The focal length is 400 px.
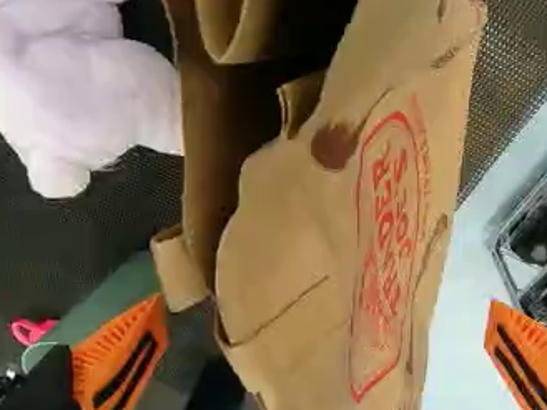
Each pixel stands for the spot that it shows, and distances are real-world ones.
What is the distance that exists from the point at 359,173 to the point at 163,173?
0.324 meters

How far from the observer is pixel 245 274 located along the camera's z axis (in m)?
0.115

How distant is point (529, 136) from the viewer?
951mm

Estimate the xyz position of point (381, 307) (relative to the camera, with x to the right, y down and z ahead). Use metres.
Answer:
(0.077, 0.074, 0.274)

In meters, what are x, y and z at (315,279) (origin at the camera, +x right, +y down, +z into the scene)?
(0.015, 0.026, 0.138)

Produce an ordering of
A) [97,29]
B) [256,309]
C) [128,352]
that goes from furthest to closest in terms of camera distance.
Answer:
[97,29] → [128,352] → [256,309]

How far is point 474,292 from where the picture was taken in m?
1.190

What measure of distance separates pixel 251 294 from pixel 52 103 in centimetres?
26.2

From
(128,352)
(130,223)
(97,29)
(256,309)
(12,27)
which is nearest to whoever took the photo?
(256,309)

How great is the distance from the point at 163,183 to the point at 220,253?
1.280 feet

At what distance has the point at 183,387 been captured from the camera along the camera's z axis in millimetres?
638

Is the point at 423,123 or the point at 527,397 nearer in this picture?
the point at 527,397

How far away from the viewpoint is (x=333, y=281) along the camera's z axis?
0.478ft

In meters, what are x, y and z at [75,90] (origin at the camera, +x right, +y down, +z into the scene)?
(-0.143, -0.083, 0.316)

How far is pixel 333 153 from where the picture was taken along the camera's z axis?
151mm

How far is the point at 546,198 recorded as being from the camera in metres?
0.927

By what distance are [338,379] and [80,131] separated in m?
0.271

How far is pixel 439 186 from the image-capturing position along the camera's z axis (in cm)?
34.9

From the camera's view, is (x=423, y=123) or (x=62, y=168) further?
(x=62, y=168)

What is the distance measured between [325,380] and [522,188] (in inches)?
43.10

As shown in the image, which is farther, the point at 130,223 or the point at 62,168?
the point at 130,223

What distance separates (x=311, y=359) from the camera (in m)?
0.141

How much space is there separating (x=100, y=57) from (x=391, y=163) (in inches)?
9.19
